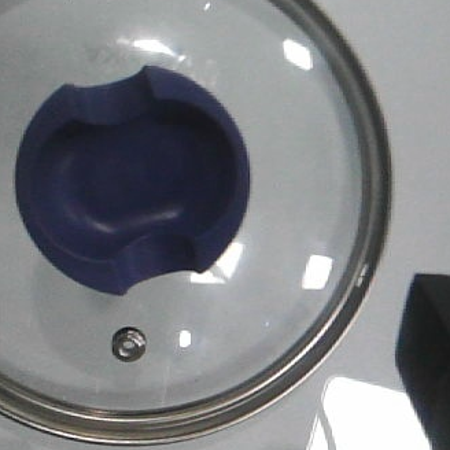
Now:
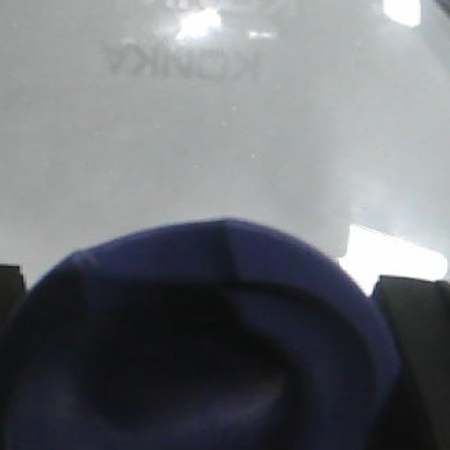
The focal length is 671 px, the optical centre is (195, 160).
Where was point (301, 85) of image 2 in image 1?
[212, 64]
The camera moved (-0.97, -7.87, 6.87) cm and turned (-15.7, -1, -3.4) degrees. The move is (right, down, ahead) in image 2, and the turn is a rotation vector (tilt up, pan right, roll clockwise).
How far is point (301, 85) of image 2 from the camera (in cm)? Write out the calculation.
Same point in image 1: (212, 64)
Lens distortion: small
With the camera's turn undone = (212, 64) rotated by (15.7, 1, 3.4) degrees = (238, -135)
Disparity in y = -135 − 85 = -220 px
Pixels from centre = -135 − 160 = -295 px
Depth = (focal length × move down − pixels from centre × move ahead) ÷ disparity = (671 × (-7.87) − (-295) × 6.87) ÷ (-220) = (-5280.77 − (-2026.65)) ÷ (-220) = -3254.12 ÷ (-220) = 14.8 cm
